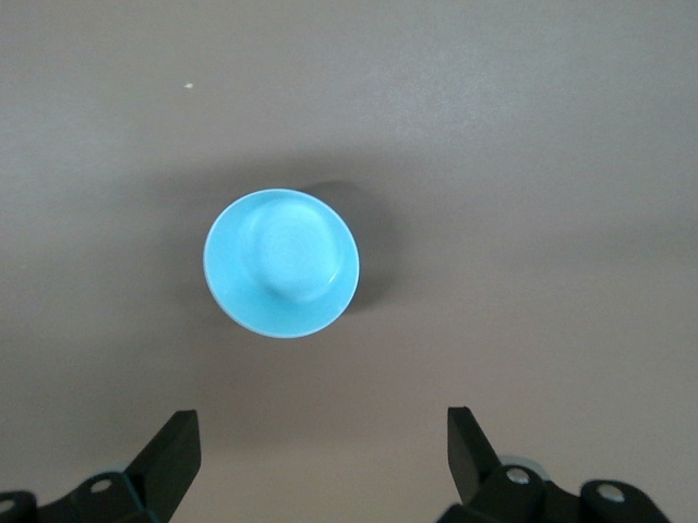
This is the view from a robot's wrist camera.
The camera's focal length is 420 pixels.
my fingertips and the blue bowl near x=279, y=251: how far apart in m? 0.224
